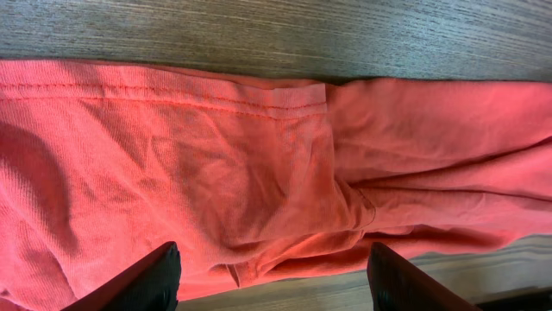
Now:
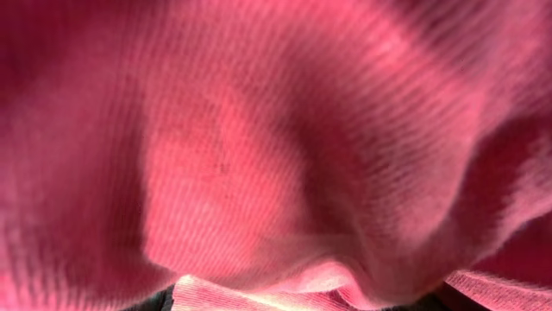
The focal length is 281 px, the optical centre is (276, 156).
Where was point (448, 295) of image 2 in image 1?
on the gripper
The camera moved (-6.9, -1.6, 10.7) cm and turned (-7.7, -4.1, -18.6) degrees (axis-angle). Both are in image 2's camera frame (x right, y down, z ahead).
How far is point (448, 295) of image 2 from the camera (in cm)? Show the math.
In image 1: it moves with the camera, so can't triangulate
Estimated depth: about 6.0 cm
